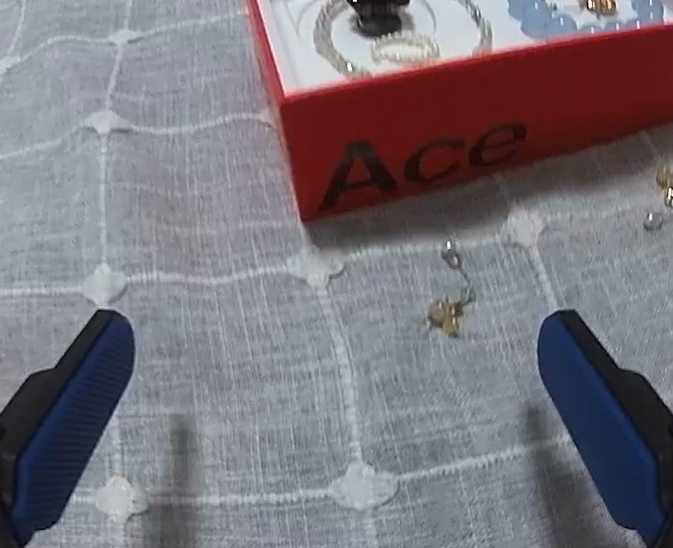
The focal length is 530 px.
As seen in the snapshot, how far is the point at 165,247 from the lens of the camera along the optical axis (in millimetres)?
170

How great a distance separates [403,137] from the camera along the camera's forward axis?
5.86 inches

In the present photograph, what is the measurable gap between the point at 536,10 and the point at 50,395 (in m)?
0.188

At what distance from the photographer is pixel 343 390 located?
0.487ft

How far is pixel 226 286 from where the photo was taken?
16.4 centimetres

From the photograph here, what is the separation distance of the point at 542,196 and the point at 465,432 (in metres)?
0.086

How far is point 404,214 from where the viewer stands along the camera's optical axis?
0.174 metres

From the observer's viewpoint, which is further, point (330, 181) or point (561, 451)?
point (330, 181)

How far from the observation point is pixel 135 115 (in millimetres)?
198

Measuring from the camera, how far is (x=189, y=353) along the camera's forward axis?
15.5cm

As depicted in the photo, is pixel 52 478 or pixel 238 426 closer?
pixel 52 478

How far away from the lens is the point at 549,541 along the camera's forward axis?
124 mm

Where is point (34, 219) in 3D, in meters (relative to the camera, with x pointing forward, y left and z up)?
(0.176, 0.114, 0.016)

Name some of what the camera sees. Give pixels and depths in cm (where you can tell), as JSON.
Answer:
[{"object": "red rectangular cardboard box", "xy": [493, 122], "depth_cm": 15.4}, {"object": "clear bead necklace", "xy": [407, 28]}, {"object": "bed", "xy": [11, 114], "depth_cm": 20.4}]

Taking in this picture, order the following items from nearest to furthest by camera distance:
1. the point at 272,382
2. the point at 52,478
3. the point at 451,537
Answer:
the point at 52,478 < the point at 451,537 < the point at 272,382

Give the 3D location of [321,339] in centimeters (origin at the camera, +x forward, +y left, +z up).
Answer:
(15.6, 0.4, -1.9)

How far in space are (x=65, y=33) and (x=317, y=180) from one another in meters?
0.181

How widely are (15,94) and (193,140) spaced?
0.346 ft
